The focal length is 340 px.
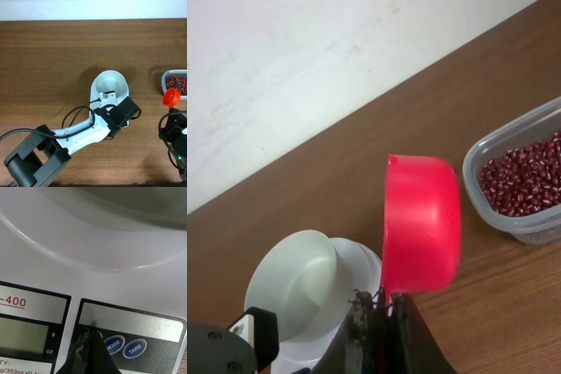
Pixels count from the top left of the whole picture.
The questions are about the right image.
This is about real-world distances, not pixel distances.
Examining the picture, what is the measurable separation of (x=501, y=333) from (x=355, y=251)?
0.18 m

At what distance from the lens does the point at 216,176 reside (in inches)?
28.42

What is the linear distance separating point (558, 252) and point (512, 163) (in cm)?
9.5

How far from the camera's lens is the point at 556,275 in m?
0.30

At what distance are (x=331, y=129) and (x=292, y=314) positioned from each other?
0.38 meters

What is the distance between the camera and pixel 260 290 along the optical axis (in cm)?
38.4

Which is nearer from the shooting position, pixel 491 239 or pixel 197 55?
pixel 491 239

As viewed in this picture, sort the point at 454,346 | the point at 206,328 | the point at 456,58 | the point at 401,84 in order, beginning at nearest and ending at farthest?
the point at 206,328 → the point at 454,346 → the point at 456,58 → the point at 401,84

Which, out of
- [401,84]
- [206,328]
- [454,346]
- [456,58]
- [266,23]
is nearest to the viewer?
[206,328]

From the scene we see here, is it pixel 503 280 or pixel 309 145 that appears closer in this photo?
pixel 503 280

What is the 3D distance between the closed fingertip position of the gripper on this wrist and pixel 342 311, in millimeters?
256

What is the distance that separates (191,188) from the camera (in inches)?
28.79

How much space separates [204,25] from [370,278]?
461mm

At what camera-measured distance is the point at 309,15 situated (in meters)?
0.53

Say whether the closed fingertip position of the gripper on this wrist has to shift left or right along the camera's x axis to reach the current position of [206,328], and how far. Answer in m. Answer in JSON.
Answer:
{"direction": "left", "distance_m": 0.092}

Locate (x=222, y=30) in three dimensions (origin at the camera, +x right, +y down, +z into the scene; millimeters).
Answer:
(-235, -244, 532)

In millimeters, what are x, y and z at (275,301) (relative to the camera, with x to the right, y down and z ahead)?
(-112, 132, 391)

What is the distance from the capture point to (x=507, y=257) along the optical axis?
1.096 feet

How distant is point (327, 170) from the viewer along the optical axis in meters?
0.59

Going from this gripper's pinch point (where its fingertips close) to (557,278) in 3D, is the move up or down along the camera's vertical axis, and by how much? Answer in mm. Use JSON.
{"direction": "down", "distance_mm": 49}

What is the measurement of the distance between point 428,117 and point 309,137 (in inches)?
10.52

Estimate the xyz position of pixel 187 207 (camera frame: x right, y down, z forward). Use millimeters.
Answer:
(-414, 45, 766)

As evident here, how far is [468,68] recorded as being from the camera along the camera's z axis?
55.3 cm

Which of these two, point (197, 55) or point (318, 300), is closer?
point (318, 300)

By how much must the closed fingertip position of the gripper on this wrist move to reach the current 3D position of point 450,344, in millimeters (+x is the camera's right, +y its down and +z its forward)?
(68, 114, 220)

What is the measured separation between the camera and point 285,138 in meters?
0.68

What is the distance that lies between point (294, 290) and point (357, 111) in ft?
1.22
